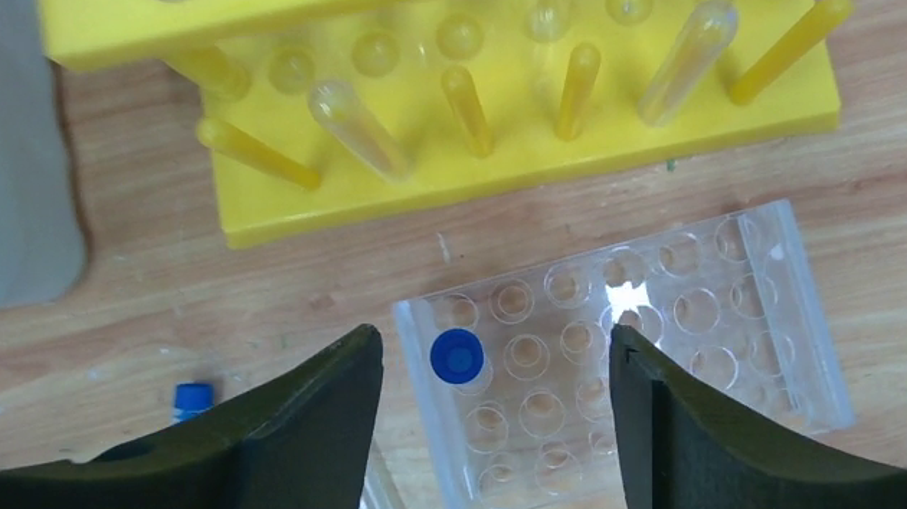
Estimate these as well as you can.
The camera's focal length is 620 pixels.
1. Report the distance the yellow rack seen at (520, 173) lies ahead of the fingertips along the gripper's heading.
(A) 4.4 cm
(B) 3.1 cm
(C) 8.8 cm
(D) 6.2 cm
C
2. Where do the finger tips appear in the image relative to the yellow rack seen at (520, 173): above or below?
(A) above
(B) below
B
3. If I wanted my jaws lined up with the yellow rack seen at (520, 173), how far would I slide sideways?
right by 0.6 cm
